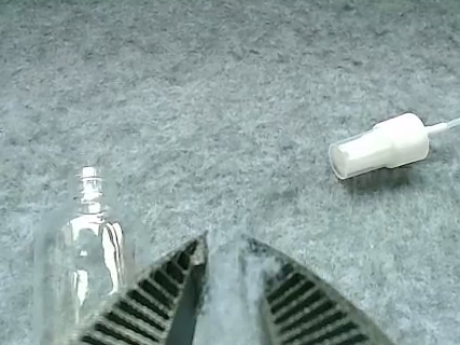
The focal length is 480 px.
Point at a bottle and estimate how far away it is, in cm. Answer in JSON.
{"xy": [85, 253], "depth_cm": 20.5}
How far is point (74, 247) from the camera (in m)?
0.206
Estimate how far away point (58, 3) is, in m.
0.292
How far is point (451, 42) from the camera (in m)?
0.285
